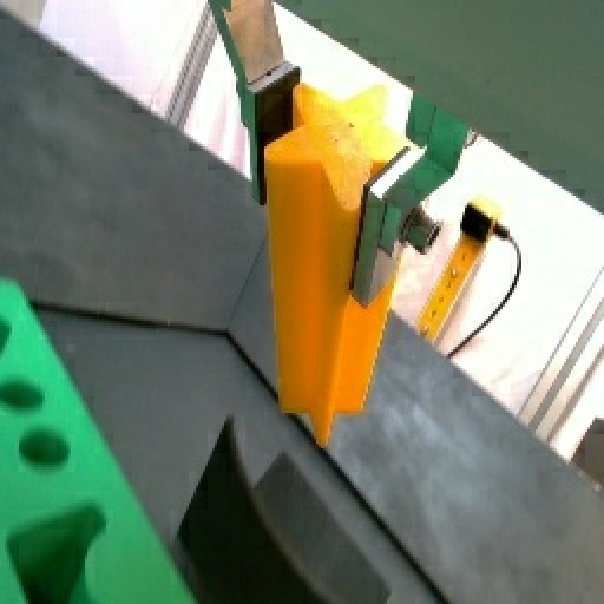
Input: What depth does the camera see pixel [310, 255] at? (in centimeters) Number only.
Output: 13.2
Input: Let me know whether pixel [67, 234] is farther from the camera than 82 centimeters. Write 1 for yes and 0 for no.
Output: 0
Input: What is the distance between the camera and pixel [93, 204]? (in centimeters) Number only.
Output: 38.8
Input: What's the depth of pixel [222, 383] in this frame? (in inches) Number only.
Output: 17.4
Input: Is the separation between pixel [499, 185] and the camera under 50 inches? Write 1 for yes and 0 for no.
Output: 1
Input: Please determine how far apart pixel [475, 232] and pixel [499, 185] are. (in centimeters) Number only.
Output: 9.2
